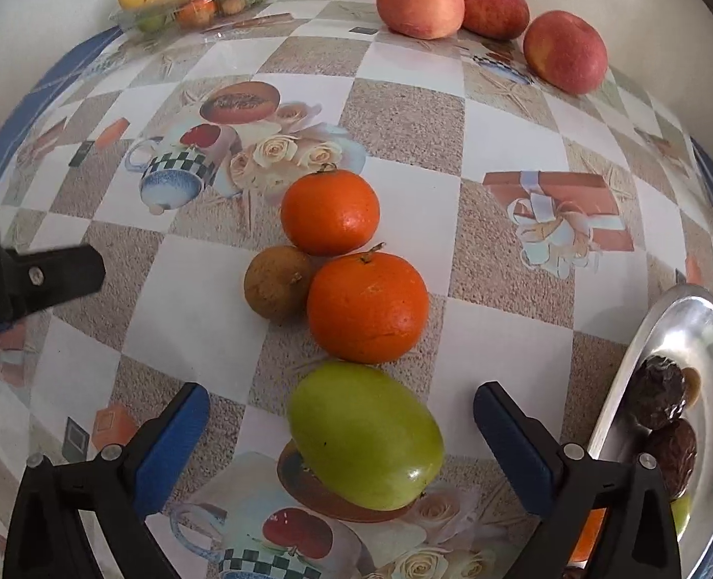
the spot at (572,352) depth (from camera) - 12 centimeters.
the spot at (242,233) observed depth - 13 centimeters.
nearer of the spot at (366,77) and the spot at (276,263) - The spot at (276,263).
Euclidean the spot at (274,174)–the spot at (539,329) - 14 centimeters.
